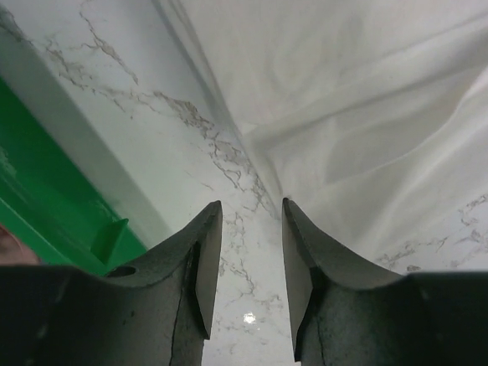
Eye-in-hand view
### how far r the fingers from the white cloth at 363,79
Roughly is fine.
roughly 0.09m

